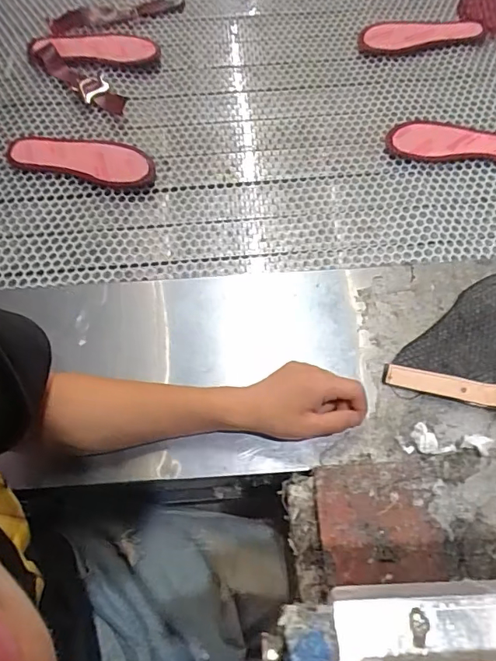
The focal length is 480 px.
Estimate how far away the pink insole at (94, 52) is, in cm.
83.5
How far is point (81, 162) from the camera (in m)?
0.731
